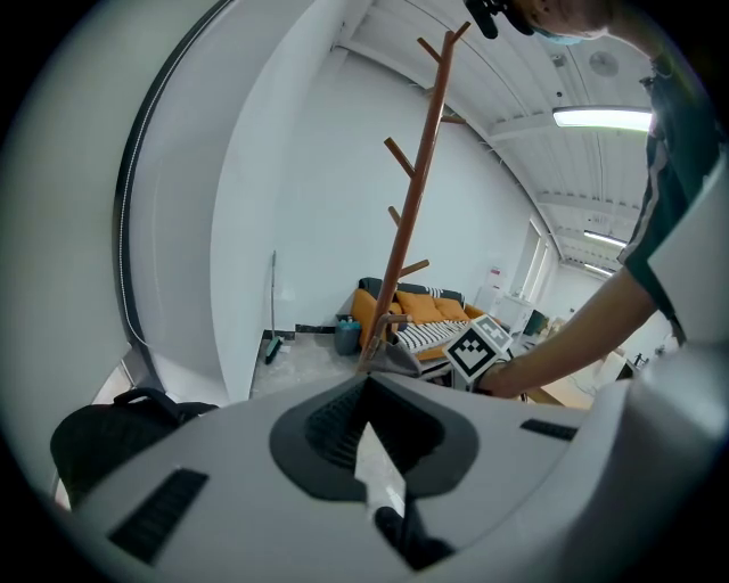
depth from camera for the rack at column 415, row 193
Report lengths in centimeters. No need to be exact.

32 centimeters

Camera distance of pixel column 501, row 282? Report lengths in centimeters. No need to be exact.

211 centimeters

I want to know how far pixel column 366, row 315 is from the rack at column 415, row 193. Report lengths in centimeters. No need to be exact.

112 centimeters

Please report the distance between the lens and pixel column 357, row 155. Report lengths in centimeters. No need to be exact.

113 centimeters

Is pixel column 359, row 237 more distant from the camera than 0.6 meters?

yes

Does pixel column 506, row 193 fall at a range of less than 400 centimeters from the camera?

yes

